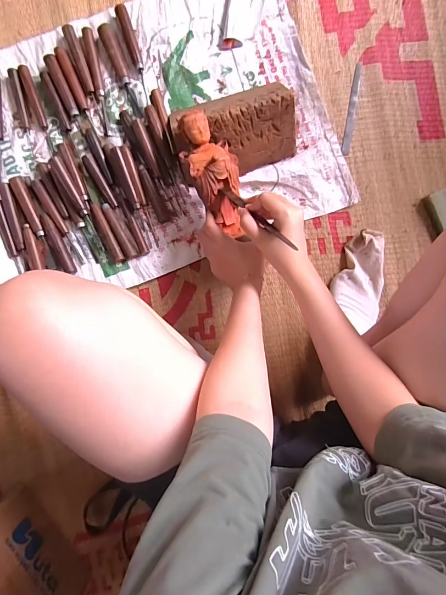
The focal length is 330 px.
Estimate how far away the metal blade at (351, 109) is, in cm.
60.7
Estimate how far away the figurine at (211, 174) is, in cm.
52.8
